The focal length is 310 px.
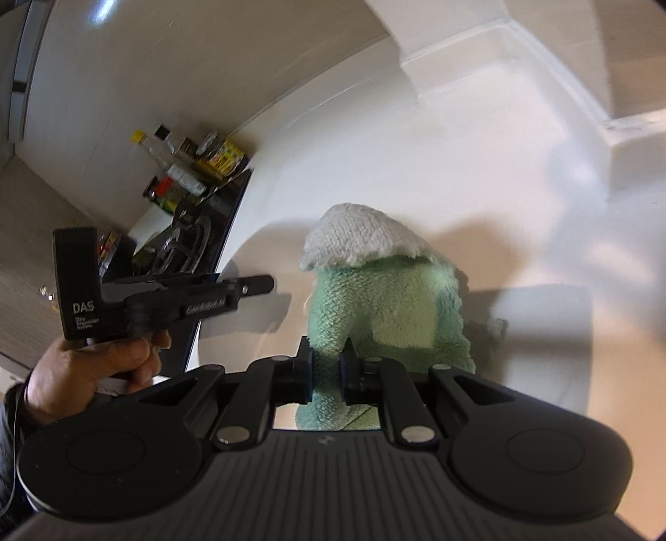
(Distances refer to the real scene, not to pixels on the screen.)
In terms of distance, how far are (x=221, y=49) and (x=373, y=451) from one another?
2.128 ft

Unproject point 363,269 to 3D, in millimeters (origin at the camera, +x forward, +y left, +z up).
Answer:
(126, -12, 0)

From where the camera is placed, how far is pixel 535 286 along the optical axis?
184 mm

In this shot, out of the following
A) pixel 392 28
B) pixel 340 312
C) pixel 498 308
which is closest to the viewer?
pixel 340 312

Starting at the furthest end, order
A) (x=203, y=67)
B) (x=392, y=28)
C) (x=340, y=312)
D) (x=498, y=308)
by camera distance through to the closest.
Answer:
(x=203, y=67)
(x=392, y=28)
(x=498, y=308)
(x=340, y=312)

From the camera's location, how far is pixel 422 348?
0.456 ft

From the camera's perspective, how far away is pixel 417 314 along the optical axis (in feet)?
0.45

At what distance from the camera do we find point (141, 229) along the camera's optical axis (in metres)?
1.00

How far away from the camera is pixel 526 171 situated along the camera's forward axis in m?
0.23

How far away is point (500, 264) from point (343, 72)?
18.16 inches

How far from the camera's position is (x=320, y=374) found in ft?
0.37

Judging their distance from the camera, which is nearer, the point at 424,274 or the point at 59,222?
the point at 424,274

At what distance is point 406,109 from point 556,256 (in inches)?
11.29

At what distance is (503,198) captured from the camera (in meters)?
0.23

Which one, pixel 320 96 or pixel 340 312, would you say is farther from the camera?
pixel 320 96

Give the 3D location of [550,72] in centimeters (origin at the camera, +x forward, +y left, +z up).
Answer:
(17.8, -18.9, 16.9)

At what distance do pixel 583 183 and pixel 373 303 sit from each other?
0.21 m

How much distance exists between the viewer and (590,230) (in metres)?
0.17

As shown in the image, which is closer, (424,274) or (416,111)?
(424,274)

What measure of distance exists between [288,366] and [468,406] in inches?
2.18

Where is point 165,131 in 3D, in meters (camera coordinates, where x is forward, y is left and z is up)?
(0.571, 0.368, 0.307)

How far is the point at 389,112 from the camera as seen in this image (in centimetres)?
39.5

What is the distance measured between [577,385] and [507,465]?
0.15 meters
